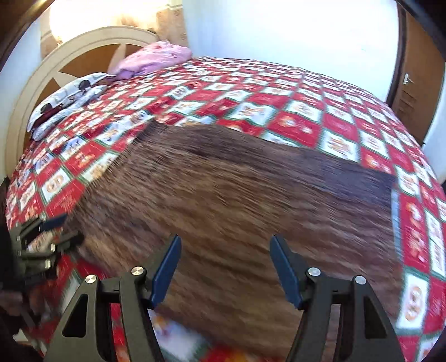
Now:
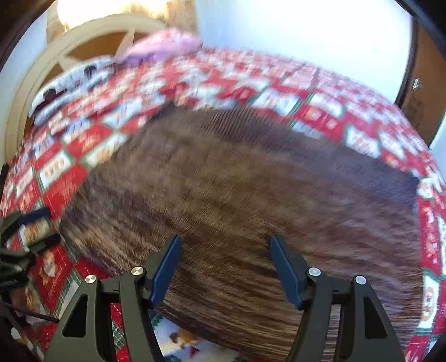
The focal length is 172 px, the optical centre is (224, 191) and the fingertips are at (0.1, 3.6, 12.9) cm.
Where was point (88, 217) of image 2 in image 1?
[85, 227]
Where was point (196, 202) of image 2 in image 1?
[171, 211]
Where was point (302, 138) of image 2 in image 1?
[271, 147]
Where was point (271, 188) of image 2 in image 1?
[238, 196]
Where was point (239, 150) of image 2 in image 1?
[208, 164]
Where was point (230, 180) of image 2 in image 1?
[199, 191]
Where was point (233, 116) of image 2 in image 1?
[205, 133]
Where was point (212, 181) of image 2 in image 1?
[185, 192]
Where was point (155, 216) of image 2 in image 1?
[138, 223]
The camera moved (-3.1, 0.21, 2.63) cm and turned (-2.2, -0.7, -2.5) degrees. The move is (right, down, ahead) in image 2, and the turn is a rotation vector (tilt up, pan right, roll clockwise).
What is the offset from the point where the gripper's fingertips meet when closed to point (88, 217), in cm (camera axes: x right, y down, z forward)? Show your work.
Same point in image 1: (85, 227)
Lens distortion: too large to triangulate
Depth by eye: about 13.7 cm
Right of the camera: about -14.4 cm
Down from the camera: about 2.8 cm
Offset = (right, down, depth) - fingertips = (-14.4, 2.8, 13.7) - (0.1, 3.6, 12.9) = (-14.5, -0.8, 0.8) cm
Would the fingertips close on that exact spot? no
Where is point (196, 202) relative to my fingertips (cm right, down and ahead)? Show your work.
Same point in image 1: (171, 211)
Lens distortion: too large to triangulate
Depth by eye: about 14.5 cm
Right of the camera = (x - centre x) * depth / focal length = (196 - 224) * 14.5 / 172 = -2.4 cm
Down from the camera = (y - centre y) * depth / focal length = (202 - 191) * 14.5 / 172 = 0.9 cm
Offset = (right, down, depth) - fingertips = (-2.4, 0.9, 14.5) - (0.1, 3.6, 12.9) = (-2.5, -2.7, 1.6) cm
Would the fingertips close on that exact spot? no
